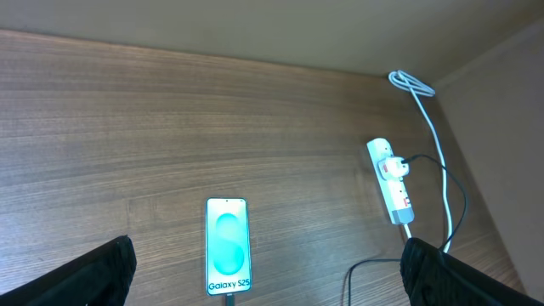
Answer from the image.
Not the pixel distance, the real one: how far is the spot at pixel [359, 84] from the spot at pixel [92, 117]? Approximately 62.6 centimetres.
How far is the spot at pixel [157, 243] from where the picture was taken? About 39.8 centimetres.
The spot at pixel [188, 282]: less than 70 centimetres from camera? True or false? True.
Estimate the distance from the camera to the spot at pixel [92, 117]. Looks like 42.1 centimetres.
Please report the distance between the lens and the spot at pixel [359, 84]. Somewhere near 75.2 centimetres.
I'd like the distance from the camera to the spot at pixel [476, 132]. The spot at pixel [476, 132] sits about 82.7 centimetres away.
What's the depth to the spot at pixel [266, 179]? That's 51.6 centimetres.
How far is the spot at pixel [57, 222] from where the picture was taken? Roughly 35.5 centimetres.
